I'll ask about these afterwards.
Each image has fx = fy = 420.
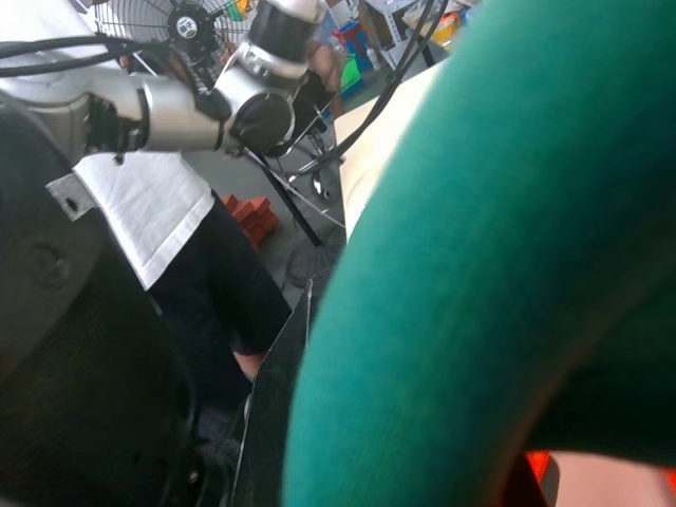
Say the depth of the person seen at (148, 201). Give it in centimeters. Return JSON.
{"result_cm": 60.6}
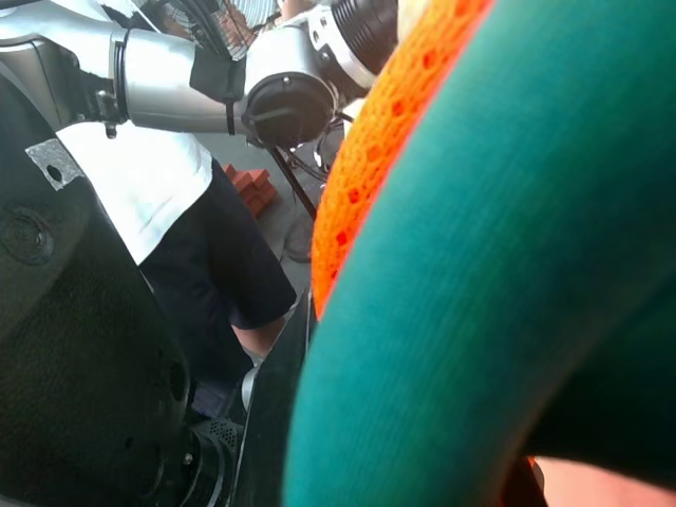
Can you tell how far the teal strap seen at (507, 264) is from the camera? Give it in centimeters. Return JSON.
{"result_cm": 5.4}
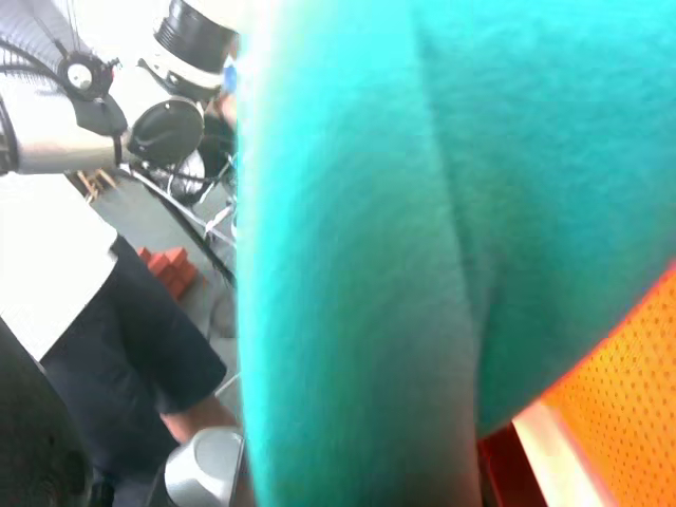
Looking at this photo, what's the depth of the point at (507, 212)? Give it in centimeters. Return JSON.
{"result_cm": 6.9}
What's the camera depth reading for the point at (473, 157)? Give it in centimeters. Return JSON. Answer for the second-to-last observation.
{"result_cm": 5.4}
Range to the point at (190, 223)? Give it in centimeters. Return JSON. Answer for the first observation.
{"result_cm": 65.3}
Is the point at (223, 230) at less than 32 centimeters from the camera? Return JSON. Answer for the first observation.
{"result": false}
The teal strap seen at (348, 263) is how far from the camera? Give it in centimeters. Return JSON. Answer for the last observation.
{"result_cm": 6.6}
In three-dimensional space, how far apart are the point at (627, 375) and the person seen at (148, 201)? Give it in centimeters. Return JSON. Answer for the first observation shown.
{"result_cm": 63.5}
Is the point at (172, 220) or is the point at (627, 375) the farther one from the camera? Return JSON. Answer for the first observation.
{"result": "point at (172, 220)"}
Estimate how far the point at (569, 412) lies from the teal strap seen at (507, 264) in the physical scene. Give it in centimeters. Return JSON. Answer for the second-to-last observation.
{"result_cm": 2.8}
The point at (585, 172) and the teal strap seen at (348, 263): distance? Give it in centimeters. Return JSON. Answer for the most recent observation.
{"result_cm": 4.0}
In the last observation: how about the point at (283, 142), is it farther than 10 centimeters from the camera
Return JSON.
{"result": false}
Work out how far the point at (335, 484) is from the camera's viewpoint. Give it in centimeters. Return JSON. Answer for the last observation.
{"result_cm": 6.9}
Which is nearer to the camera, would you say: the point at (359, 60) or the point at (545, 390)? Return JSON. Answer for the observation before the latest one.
{"result": "point at (545, 390)"}
